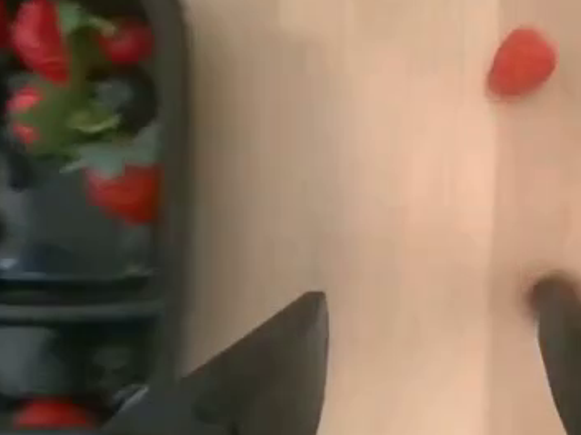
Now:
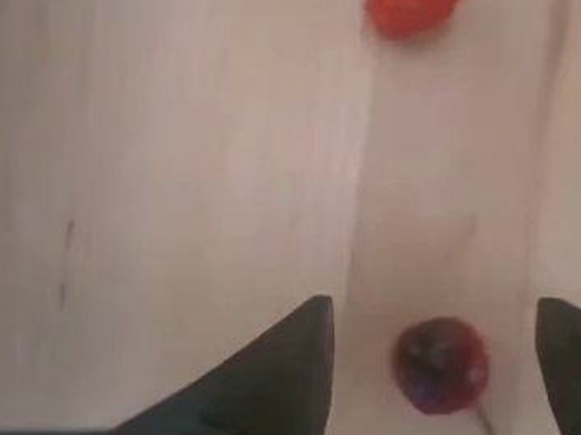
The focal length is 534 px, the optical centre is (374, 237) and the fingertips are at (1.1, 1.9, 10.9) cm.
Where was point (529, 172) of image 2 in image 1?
out of view
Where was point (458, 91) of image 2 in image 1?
[553, 126]
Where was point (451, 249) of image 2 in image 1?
[555, 226]
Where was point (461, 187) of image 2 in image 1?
[559, 187]
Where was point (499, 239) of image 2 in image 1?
out of view
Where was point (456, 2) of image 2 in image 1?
[550, 73]
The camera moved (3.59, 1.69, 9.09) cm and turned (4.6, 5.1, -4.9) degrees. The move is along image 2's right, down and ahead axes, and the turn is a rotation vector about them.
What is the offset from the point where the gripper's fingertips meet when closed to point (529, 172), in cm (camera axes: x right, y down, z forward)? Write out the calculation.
Match in image 1: out of view, so can't triangulate
Estimated depth ≈ 14.9 cm
Right of the camera = (x - centre x) × depth / focal length = (529 - 374) × 14.9 / 534 = 4.3 cm
Down from the camera = (y - centre y) × depth / focal length = (172 - 237) × 14.9 / 534 = -1.8 cm
Offset = (right, down, depth) - fingertips = (4.3, -1.8, 14.9) - (1.1, 1.9, 10.9) = (3.2, -3.7, 4.0) cm
Would closing now pinch that exact spot? no
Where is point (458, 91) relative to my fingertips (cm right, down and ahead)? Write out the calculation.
Match in image 1: (553, 126)
Lens distortion: small
Without the rotation = (553, 126) rotated by (-4.6, -5.1, 4.9) degrees = (506, 185)
Disparity in y = 185 - 91 = 94 px
Pixels from centre = 185 - 237 = -52 px
Depth = (focal length × move down - pixels from centre × move ahead) / disparity = (534 × 1.69 - (-52) × 9.09) / 94 = (902.46 - (-472.68)) / 94 = 1375.14 / 94 = 14.6 cm
Right of the camera = (x - centre x) × depth / focal length = (458 - 374) × 14.6 / 534 = 2.3 cm
Down from the camera = (y - centre y) × depth / focal length = (91 - 237) × 14.6 / 534 = -4.0 cm
Offset = (right, down, depth) - fingertips = (2.3, -4.0, 14.6) - (1.1, 1.9, 10.9) = (1.2, -5.9, 3.7) cm
Would closing now pinch that exact spot? no
